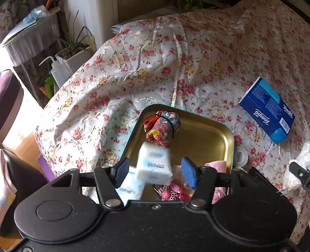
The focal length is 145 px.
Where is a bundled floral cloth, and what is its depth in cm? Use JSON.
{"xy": [162, 128], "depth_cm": 24.8}
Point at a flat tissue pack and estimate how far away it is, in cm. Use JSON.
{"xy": [130, 186], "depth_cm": 22.1}
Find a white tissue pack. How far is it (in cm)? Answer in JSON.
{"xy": [154, 165], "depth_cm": 20.7}
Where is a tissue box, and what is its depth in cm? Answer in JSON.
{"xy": [269, 110], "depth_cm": 26.5}
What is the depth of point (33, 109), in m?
0.77
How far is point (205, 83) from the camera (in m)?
0.36
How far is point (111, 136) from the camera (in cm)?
29.1
